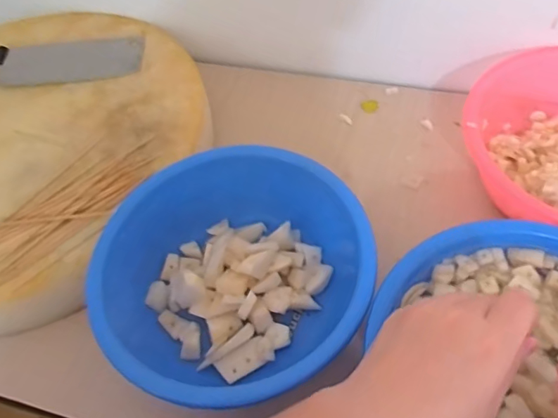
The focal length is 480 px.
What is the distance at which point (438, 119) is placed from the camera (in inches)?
21.63

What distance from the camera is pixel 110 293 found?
1.310ft

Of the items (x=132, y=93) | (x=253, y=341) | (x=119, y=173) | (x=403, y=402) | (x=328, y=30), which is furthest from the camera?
(x=328, y=30)

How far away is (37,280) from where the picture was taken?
1.373 feet

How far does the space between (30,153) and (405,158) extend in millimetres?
401

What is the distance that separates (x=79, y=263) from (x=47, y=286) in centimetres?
3.1

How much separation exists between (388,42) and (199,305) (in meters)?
0.652

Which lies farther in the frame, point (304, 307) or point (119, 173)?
point (119, 173)

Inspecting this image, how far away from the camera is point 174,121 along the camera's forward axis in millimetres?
509

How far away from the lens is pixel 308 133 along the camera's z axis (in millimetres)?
558

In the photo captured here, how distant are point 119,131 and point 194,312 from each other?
0.215m

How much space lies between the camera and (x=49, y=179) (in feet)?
1.602

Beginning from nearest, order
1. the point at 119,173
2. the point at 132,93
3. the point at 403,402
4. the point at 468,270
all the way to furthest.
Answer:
1. the point at 403,402
2. the point at 468,270
3. the point at 119,173
4. the point at 132,93

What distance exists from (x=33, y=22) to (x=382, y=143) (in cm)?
48.8

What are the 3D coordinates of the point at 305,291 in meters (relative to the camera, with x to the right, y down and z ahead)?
(0.024, 0.073, 0.432)

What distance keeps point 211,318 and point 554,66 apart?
16.58 inches

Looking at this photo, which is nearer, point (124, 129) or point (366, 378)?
point (366, 378)

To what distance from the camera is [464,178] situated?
1.649 feet

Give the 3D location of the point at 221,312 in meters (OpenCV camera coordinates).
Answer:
(-0.049, 0.088, 0.423)

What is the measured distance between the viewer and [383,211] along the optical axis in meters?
0.489

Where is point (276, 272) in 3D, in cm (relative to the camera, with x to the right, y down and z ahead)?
(-0.2, 5.6, 43.2)

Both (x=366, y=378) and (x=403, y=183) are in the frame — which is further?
(x=403, y=183)

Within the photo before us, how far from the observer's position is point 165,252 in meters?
0.465
